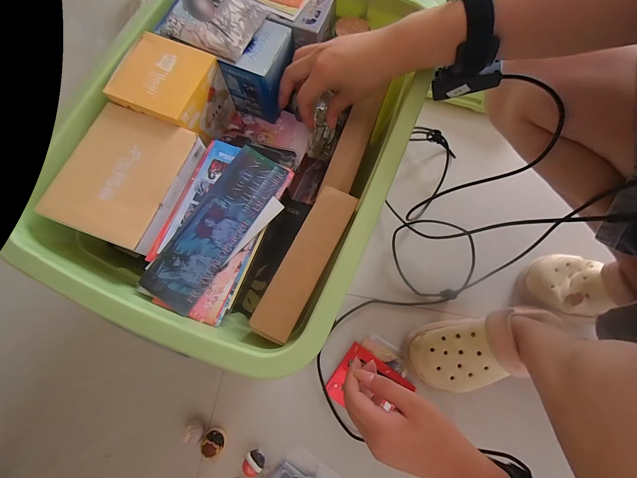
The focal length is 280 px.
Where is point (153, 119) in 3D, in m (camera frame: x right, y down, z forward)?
(-0.177, -0.129, 0.307)

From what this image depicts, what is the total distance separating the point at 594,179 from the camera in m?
0.349

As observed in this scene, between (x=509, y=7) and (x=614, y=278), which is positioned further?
(x=614, y=278)

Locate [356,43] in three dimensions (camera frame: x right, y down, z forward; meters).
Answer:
(0.038, -0.199, 0.290)

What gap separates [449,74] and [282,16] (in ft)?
0.674

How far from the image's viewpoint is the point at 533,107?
329mm

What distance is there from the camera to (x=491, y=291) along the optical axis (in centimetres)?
50.5

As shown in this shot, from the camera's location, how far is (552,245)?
20.95 inches

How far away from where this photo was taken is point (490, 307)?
0.502 meters

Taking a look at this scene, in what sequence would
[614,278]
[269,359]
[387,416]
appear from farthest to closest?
[614,278]
[387,416]
[269,359]

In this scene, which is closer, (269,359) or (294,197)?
(269,359)

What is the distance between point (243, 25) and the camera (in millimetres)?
323

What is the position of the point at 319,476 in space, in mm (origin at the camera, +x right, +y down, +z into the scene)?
(1, 376, 450)

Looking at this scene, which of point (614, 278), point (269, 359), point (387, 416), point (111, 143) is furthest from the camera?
point (614, 278)

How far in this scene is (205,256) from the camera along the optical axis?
0.935ft

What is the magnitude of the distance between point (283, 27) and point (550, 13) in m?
0.261

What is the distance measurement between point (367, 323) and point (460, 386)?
0.546ft

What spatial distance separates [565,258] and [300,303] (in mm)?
496

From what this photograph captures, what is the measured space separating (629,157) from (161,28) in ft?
1.749

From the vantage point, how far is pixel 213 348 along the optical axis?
0.239m

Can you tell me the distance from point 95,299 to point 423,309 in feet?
1.562

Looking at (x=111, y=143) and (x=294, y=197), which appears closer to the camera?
(x=111, y=143)

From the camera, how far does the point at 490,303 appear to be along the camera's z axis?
50.3 cm
